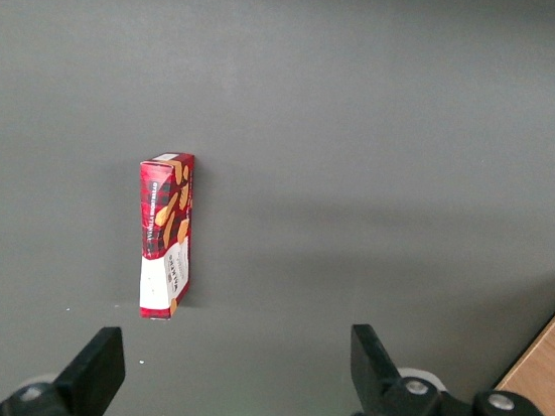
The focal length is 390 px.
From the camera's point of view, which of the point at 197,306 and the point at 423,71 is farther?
the point at 197,306

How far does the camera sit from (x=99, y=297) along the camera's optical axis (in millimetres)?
577

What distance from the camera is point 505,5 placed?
48.9 centimetres

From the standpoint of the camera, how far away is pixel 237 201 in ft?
1.792

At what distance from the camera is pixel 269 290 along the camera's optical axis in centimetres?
58.6

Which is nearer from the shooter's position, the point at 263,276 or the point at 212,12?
the point at 212,12

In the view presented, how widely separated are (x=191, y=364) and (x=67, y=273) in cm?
23.6

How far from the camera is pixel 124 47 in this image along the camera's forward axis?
19.17 inches

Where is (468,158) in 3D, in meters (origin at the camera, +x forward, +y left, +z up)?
(0.540, -0.260, 0.067)

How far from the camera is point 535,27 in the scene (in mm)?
499

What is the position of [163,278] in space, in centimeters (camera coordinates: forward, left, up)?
(50.5, 14.9, -9.2)

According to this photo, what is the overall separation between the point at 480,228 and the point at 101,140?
545 millimetres

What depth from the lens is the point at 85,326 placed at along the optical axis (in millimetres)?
607

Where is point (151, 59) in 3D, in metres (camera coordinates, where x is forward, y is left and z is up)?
(0.492, 0.162, 0.190)

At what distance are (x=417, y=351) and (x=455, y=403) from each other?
0.588m

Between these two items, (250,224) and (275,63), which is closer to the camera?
(275,63)

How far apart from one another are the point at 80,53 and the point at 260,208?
309 mm

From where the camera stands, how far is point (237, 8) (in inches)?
18.90

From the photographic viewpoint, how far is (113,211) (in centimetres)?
54.1

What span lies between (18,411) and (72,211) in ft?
1.669

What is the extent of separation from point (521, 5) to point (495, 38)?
4.6cm
